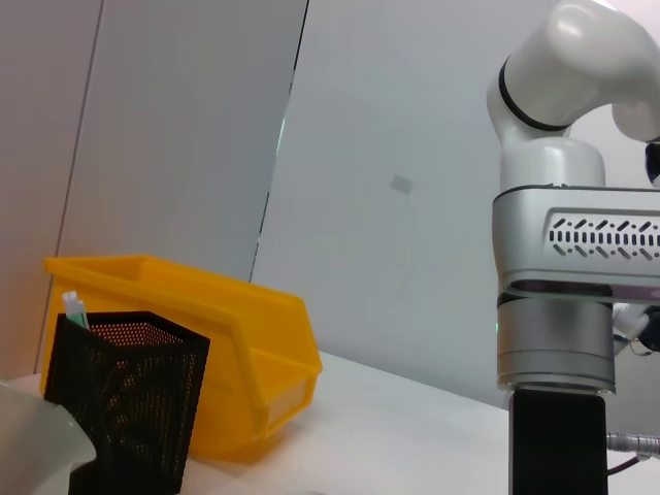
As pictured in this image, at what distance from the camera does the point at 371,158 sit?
91.8cm

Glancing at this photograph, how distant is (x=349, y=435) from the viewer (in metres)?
0.614

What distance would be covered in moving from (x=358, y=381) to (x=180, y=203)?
314 mm

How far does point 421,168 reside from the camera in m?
0.899

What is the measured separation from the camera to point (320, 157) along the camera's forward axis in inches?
36.97

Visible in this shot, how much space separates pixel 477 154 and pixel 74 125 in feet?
1.761

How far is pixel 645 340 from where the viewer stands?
6.138 feet

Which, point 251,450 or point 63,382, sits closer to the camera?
point 63,382

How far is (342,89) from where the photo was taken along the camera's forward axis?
0.929 m

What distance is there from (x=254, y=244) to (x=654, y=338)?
4.667 feet

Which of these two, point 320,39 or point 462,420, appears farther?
point 320,39

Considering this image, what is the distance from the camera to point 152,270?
644mm

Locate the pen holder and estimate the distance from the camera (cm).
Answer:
(128, 401), 38.5 cm

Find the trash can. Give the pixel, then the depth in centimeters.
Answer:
[227,351], 48.2 centimeters

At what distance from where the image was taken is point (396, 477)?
0.541 meters

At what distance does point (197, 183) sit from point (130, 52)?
0.645 ft

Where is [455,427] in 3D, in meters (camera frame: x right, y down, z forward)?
(0.148, 0.198, 0.705)

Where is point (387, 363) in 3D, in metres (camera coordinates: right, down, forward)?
(0.094, 0.165, 0.915)

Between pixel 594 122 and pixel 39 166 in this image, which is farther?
pixel 594 122
